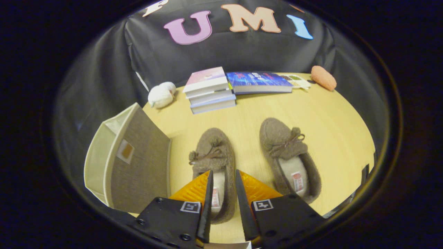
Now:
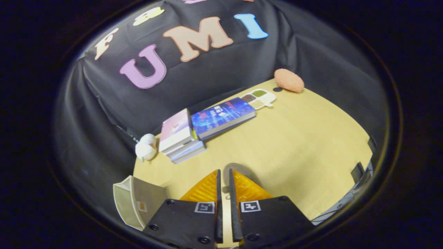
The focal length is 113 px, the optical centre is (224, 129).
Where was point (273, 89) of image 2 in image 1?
[307, 80]
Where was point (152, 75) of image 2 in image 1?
[194, 34]
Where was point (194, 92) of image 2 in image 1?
[231, 60]
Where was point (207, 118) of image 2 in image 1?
[244, 77]
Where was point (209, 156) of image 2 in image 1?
[238, 112]
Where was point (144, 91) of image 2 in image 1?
[180, 46]
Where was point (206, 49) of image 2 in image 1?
[255, 28]
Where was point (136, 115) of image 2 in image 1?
[162, 67]
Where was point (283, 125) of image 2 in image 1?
[316, 106]
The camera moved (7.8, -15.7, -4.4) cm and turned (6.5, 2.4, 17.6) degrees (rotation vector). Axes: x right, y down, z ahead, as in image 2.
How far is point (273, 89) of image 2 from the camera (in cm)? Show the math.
Same point in image 1: (307, 80)
Lens distortion: too large to triangulate
Depth by eye ≈ 65.0 cm
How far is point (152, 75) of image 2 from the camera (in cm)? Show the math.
Same point in image 1: (194, 34)
Lens distortion: too large to triangulate
Depth by eye ≈ 55.9 cm
